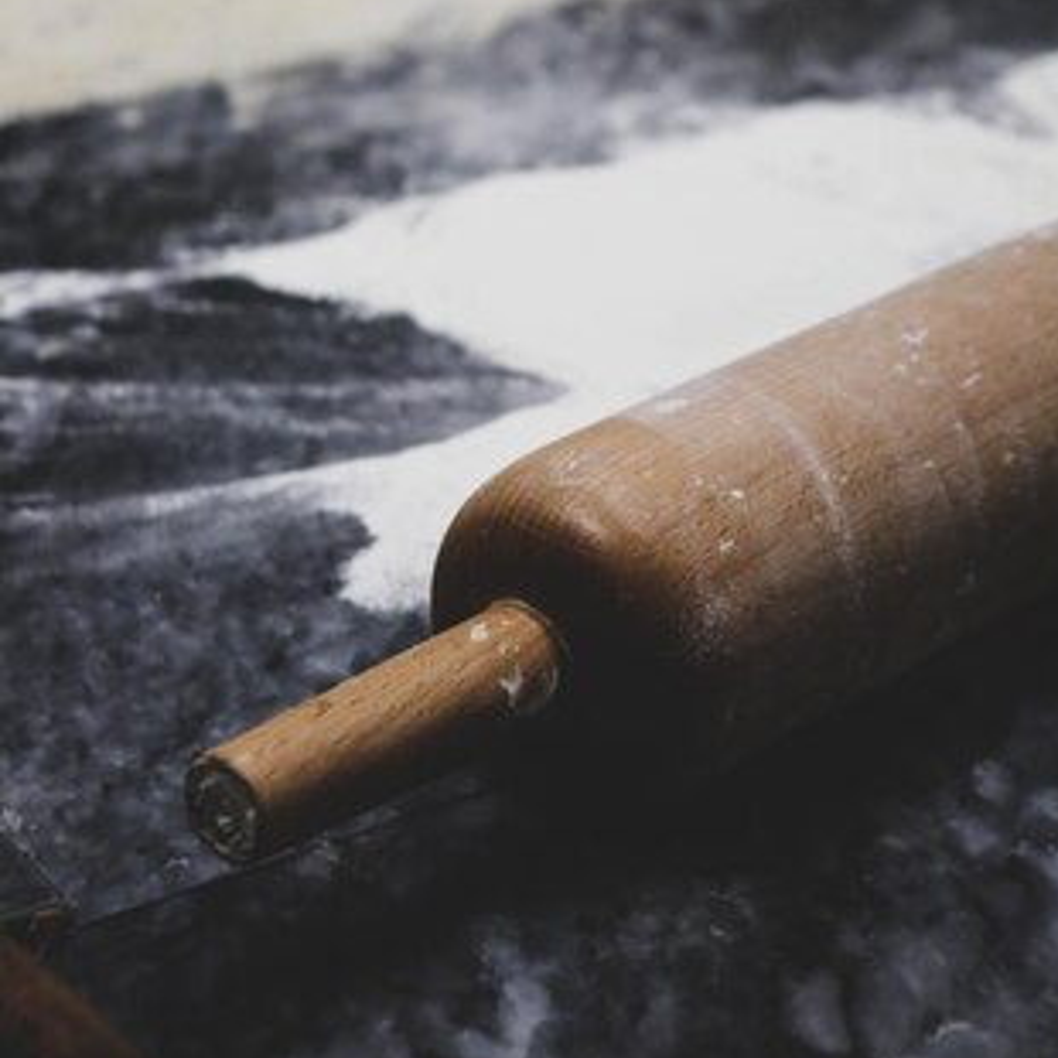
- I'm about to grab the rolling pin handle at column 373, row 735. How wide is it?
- 2.5 cm
